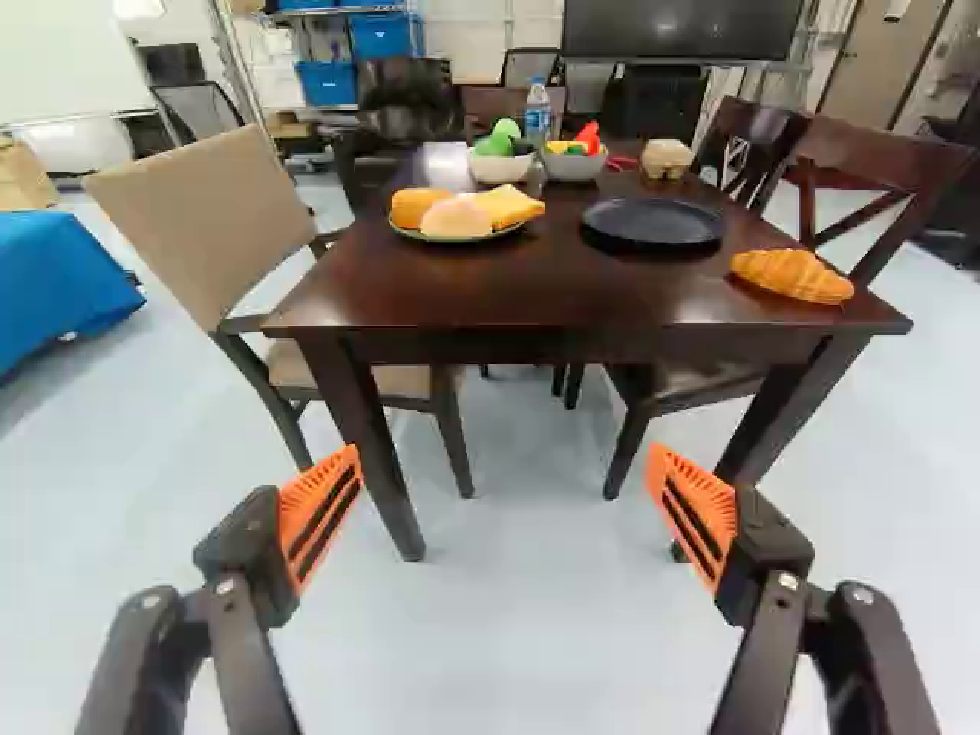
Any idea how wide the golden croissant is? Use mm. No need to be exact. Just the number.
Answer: 61
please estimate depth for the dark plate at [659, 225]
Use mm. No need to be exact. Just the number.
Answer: 667
